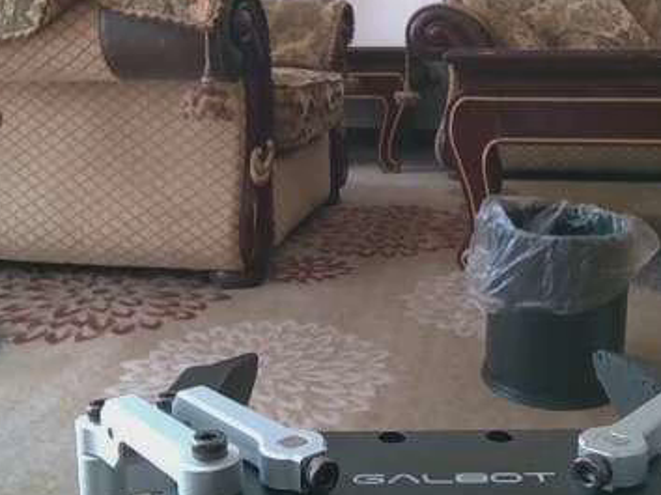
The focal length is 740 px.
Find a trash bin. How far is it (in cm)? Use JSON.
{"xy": [551, 264], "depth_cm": 105.0}
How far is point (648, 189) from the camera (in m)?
2.665
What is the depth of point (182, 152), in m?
1.565
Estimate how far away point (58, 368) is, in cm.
122.9
